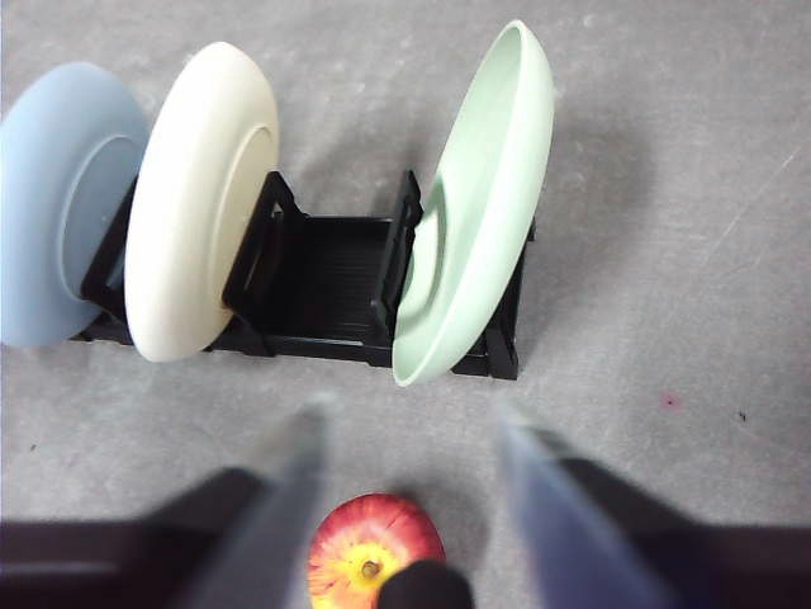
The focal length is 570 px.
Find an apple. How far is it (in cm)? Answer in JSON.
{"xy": [363, 547], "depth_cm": 28.8}
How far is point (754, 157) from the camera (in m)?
0.394
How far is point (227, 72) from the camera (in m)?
0.303
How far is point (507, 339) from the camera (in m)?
0.333
